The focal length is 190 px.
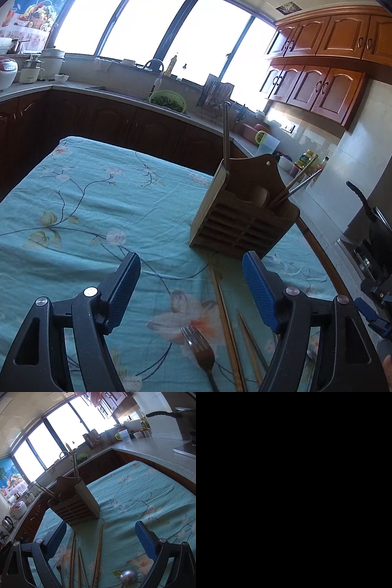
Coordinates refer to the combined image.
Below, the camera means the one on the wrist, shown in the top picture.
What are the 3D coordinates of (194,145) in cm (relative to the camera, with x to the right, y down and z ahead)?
(-1.1, -38.4, 138.2)

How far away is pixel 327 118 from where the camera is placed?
3.029 feet

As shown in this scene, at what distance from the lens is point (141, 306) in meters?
0.199

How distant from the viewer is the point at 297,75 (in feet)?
4.036

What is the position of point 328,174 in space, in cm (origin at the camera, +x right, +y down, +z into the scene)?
(81.1, -14.4, 93.4)

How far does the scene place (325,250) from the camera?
1.615ft

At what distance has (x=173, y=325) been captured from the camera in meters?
0.194

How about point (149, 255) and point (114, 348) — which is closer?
point (114, 348)

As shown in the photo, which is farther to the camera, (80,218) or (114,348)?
(80,218)

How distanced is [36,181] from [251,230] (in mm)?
426

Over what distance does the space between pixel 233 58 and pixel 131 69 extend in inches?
42.00

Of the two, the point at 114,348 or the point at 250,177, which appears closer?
the point at 114,348

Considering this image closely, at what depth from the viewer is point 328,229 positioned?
0.742 metres

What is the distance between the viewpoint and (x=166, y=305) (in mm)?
215

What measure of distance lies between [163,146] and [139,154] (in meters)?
0.843

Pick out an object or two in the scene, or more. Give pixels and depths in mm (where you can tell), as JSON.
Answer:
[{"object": "wooden utensil holder", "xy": [244, 210], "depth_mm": 291}, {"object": "metal fork", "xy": [199, 347], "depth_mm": 179}, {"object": "teal floral cloth", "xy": [68, 210], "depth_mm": 263}, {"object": "black pan", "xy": [387, 240]}]

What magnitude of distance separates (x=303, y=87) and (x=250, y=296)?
1584mm

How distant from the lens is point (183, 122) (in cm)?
127.7
